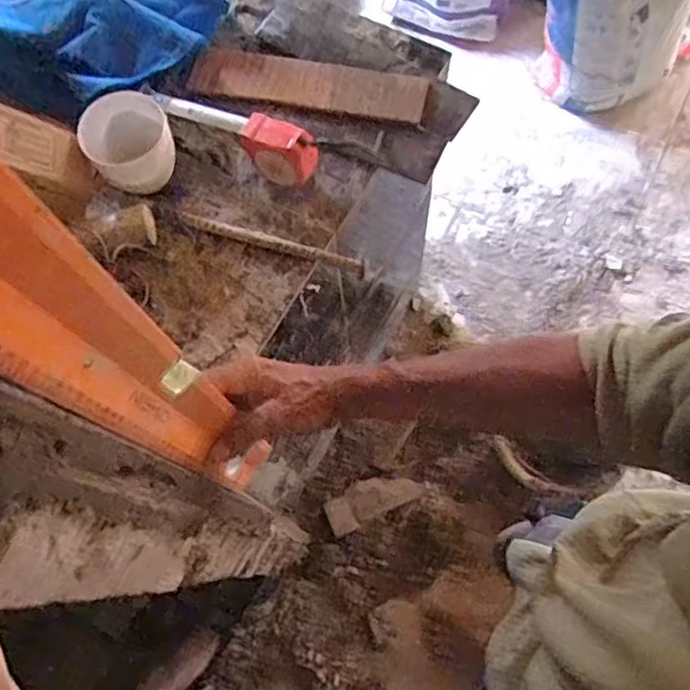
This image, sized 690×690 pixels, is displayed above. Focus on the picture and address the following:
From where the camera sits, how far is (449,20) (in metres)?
1.704

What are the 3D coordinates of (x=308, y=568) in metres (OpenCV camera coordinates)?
(-0.076, 0.462, 1.294)

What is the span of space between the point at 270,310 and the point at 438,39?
1393 mm

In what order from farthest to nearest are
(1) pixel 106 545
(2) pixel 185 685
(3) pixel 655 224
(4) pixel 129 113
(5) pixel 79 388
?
(3) pixel 655 224 → (2) pixel 185 685 → (4) pixel 129 113 → (1) pixel 106 545 → (5) pixel 79 388

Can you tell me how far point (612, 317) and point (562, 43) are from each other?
2.169 ft

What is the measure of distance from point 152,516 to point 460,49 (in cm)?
165.5

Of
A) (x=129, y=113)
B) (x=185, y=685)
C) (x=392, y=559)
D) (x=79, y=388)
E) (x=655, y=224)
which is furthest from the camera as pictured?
(x=655, y=224)

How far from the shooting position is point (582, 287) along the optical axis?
151.5cm

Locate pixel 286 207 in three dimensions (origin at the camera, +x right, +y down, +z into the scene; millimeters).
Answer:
(-69, -163, 743)

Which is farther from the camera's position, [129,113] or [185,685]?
[185,685]

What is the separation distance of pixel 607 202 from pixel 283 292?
120.4 cm

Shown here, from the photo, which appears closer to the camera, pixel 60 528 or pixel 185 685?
pixel 60 528

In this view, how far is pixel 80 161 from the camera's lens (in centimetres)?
67.0

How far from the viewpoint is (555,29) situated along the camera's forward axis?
148.1 centimetres

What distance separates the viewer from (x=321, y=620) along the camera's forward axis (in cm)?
127.6

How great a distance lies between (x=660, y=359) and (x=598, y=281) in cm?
122.1

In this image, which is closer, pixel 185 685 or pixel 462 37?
pixel 185 685

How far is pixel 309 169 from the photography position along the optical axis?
69.5 centimetres

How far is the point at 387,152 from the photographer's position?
0.752 m

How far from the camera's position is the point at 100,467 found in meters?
0.317

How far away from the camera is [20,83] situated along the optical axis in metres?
0.761

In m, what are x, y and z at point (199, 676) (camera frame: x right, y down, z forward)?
(-0.288, 0.657, 1.235)

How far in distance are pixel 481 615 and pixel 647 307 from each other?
81.1 cm
